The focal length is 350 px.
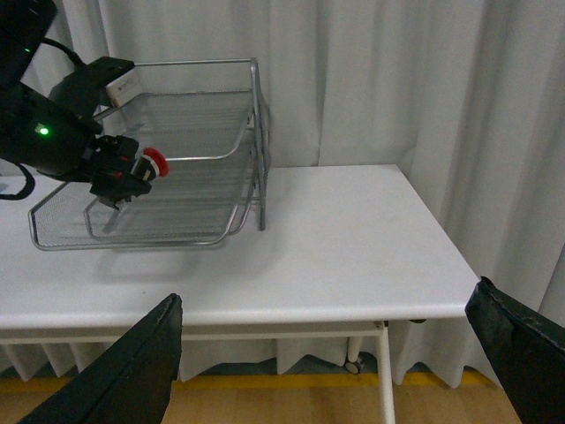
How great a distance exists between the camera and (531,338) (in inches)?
3.04

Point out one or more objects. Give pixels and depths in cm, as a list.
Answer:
- small green indicator light [42, 132]: 28.5 cm

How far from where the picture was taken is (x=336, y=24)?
664mm

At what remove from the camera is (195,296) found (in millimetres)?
481

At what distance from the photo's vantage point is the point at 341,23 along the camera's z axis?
664mm

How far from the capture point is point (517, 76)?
0.640 m

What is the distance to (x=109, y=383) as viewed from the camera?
0.067 metres

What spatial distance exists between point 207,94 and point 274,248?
0.399m

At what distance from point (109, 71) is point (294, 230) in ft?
1.224

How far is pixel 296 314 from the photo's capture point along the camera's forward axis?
1.484 feet

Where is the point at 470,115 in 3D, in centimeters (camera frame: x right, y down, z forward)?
(38.6, -20.9, 72.2)

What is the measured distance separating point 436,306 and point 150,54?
69.5cm

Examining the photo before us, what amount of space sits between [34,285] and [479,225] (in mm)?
875

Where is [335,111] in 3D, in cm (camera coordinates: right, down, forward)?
(11.4, -22.6, 75.9)

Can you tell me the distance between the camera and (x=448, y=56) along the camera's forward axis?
65.4 centimetres

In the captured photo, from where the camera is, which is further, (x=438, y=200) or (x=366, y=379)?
(x=366, y=379)

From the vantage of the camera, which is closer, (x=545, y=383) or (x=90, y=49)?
(x=545, y=383)
